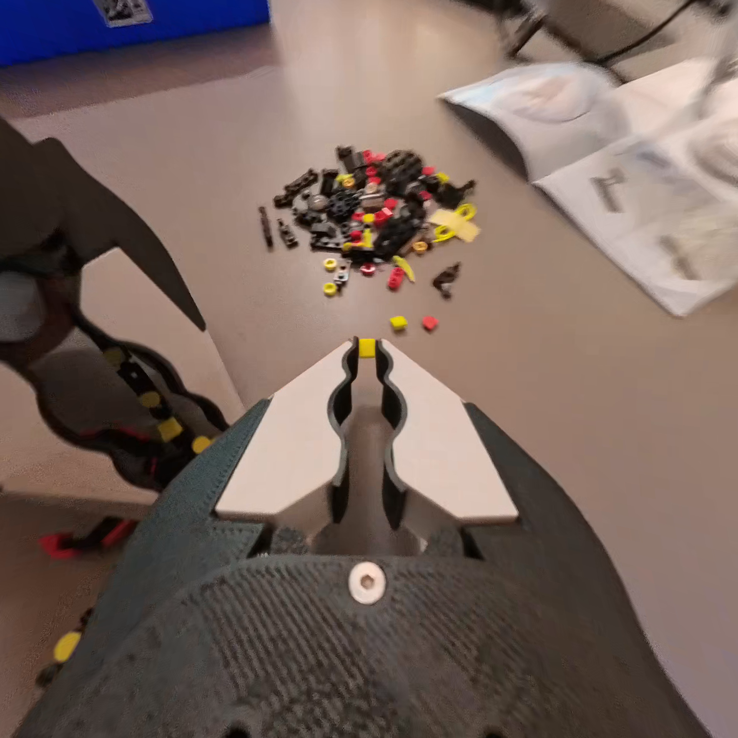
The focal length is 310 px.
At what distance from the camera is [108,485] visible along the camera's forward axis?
11.1 centimetres

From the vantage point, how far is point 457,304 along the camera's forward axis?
197mm

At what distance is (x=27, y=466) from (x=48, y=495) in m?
0.01

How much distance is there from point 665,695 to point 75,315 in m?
0.17

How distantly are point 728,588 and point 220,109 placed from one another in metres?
0.46

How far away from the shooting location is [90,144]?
0.25 m

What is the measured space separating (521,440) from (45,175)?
0.22 meters

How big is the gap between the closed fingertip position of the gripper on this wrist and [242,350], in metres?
0.08

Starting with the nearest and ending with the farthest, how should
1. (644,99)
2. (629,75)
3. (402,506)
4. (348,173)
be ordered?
(402,506), (348,173), (644,99), (629,75)

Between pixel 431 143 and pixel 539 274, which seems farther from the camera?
pixel 431 143

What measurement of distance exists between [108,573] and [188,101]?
35.7 cm

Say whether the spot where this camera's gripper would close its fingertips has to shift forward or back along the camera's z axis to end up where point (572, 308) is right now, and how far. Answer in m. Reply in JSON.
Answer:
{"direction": "forward", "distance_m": 0.043}

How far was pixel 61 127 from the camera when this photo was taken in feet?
0.85

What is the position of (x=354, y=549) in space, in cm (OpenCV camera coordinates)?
(-0.7, 8.5, 14.7)

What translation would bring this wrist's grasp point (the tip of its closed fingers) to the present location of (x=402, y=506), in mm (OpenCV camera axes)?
(8, 47, -80)

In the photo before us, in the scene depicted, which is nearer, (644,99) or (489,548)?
(489,548)

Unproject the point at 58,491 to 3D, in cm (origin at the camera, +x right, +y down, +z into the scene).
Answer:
(-10.1, 4.0, 10.1)

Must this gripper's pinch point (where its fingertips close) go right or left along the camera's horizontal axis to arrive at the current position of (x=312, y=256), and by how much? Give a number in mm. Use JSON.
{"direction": "left", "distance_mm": 39}

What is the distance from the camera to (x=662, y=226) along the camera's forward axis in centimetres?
21.7

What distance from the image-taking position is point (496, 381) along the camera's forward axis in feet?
0.58

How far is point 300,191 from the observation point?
0.762 ft

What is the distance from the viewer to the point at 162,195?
0.23 m

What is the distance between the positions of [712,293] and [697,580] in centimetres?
16.8

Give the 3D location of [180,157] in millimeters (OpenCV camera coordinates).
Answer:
(-150, -168, 246)

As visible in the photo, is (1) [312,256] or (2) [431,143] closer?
(1) [312,256]

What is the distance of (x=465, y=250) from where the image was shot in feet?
0.70

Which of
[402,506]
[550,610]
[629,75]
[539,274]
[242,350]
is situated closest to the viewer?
[550,610]
